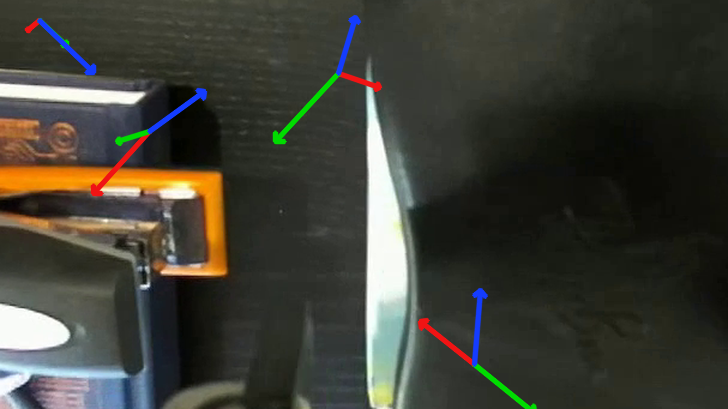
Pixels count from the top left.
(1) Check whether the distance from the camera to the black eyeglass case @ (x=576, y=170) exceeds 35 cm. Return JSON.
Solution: {"estimate": false}
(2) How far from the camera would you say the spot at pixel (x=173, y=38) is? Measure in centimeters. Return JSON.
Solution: {"estimate_cm": 32.0}
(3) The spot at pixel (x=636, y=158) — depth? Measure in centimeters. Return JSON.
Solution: {"estimate_cm": 15.1}
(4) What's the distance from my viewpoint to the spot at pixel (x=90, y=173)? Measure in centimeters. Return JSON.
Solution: {"estimate_cm": 27.1}
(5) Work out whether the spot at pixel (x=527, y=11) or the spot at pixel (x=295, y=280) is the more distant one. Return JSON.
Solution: {"estimate": "spot at pixel (x=295, y=280)"}
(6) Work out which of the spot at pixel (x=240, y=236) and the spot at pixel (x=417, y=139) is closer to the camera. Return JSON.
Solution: {"estimate": "spot at pixel (x=417, y=139)"}
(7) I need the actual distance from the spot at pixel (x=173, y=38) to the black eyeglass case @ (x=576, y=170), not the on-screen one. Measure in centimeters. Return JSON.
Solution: {"estimate_cm": 20.5}
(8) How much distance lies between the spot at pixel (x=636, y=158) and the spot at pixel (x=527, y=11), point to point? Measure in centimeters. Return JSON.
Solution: {"estimate_cm": 3.2}
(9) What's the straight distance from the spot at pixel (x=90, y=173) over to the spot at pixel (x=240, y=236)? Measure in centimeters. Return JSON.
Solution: {"estimate_cm": 8.5}
